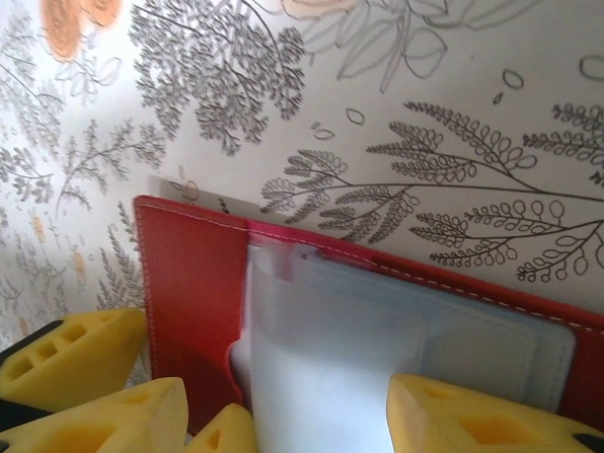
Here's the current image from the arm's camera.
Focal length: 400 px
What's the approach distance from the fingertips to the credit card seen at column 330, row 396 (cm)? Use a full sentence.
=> In the pointing direction, the distance still to close between the jaws and the credit card seen at column 330, row 396 is 1.1 cm.
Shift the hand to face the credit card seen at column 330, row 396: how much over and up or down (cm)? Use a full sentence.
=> Before approaching the credit card seen at column 330, row 396, the arm must first move 1.2 cm to the right and 1.2 cm down.
